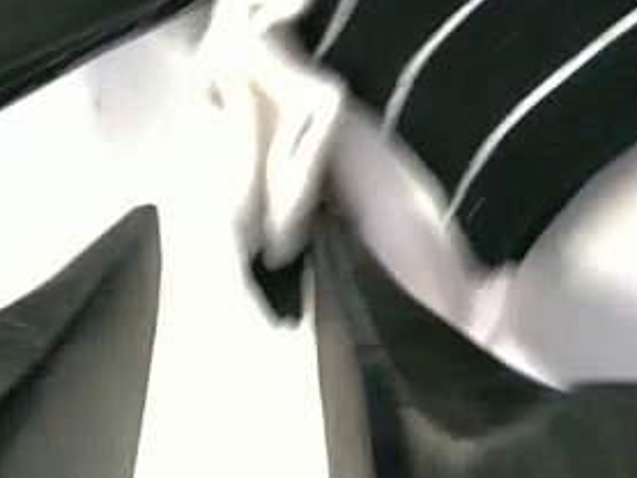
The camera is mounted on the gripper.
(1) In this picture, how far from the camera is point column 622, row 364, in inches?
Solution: 5 in
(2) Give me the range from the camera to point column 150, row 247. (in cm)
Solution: 13 cm
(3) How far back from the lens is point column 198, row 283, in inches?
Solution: 9 in
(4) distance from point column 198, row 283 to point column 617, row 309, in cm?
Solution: 12 cm
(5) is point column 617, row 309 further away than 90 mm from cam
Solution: Yes
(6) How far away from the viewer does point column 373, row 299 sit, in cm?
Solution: 10 cm
